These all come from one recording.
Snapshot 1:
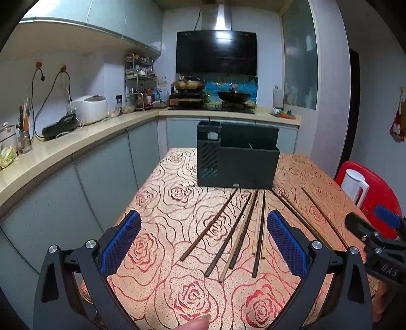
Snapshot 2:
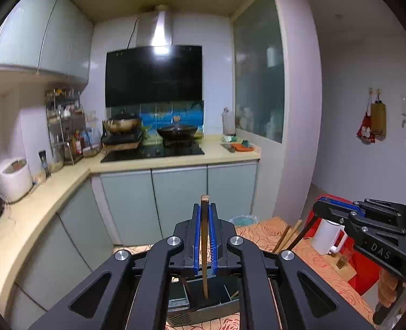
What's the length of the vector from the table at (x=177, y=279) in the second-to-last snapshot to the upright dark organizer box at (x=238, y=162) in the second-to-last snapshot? About 29 centimeters.
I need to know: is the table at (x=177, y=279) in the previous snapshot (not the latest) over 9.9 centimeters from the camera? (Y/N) Y
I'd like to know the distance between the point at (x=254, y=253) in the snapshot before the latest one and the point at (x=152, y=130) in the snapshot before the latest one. Somewhere around 118 centimeters.
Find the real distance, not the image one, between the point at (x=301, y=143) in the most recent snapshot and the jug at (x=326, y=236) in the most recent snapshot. Straight line: 56 centimeters.
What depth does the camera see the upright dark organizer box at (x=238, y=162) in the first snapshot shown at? Roughly 38 centimeters.
